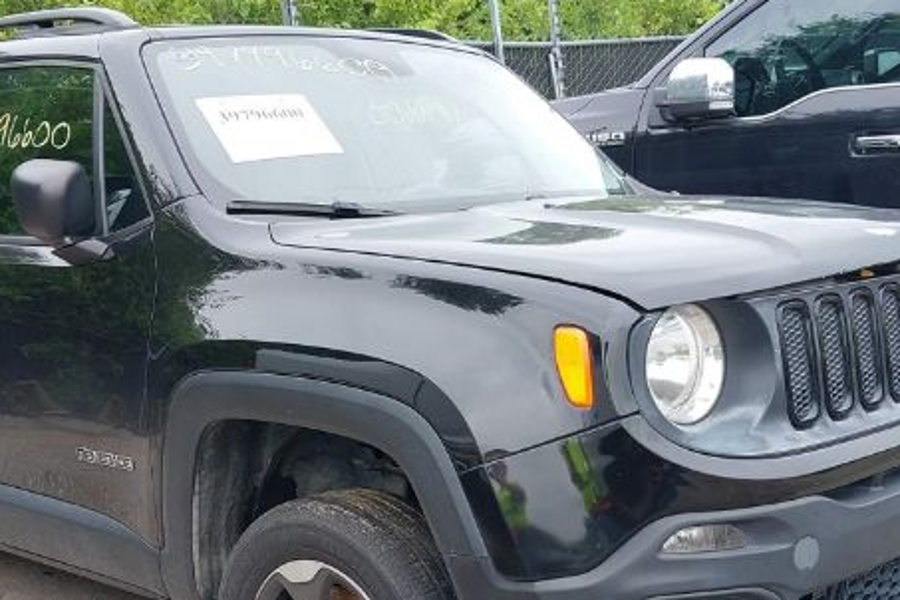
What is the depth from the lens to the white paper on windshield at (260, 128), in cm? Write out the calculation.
Edge pixels: (195, 101), (343, 151)
Physical size across the view ≈ 39.1 cm
Size in the image = √((343 - 195)² + (151 - 101)²) = 156 px
Focal length ≈ 1450 px
Depth = focal length · physical size / size in the image = 1450 · 39.1 / 156 = 363.4 cm
